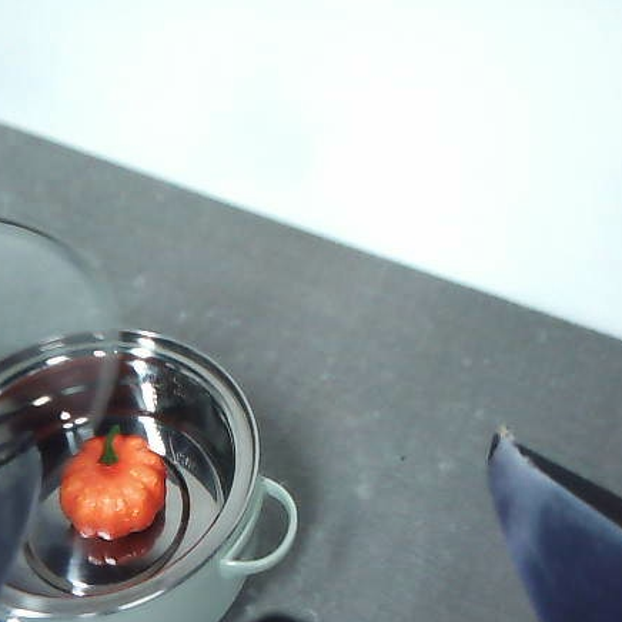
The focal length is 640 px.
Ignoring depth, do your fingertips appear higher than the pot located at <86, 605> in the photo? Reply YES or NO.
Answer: YES
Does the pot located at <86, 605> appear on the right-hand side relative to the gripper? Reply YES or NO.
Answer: NO
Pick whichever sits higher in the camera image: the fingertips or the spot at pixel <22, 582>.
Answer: the fingertips
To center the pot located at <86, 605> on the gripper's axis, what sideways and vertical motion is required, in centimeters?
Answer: left: 10.7 / down: 22.3
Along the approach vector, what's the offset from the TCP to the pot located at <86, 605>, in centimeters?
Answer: 18.5
